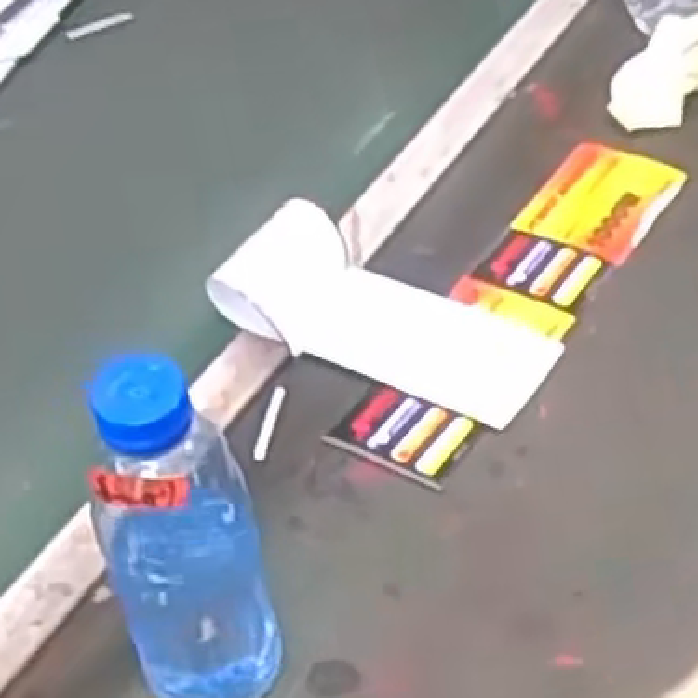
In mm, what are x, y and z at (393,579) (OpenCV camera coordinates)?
(24, 126, 718)

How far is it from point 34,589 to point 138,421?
22.5 centimetres

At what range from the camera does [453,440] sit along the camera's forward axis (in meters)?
0.78

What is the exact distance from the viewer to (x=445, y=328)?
0.85m

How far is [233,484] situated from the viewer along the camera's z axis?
2.020ft

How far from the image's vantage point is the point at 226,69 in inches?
46.43

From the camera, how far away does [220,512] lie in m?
0.62

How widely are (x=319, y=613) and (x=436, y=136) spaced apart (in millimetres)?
412

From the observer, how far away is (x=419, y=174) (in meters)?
0.96

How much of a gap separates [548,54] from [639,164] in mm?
140

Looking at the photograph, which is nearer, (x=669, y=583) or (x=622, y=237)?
(x=669, y=583)

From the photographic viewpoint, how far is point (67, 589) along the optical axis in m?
0.72

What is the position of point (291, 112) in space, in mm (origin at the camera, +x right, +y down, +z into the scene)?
(-50, -203, 1182)

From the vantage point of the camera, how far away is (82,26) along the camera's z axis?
44.11 inches

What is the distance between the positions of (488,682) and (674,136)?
18.39 inches

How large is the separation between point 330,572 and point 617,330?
25.4 cm

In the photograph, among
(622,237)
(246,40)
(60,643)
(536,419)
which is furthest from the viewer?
(246,40)

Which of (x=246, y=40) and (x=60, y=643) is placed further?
(x=246, y=40)

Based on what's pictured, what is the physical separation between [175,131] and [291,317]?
348 millimetres

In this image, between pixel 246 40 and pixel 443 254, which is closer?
pixel 443 254

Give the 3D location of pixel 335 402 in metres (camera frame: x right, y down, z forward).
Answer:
(-0.008, 0.033, 0.808)

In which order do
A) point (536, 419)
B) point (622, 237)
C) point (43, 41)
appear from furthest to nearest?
point (43, 41) → point (622, 237) → point (536, 419)

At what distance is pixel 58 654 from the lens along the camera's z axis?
684 mm
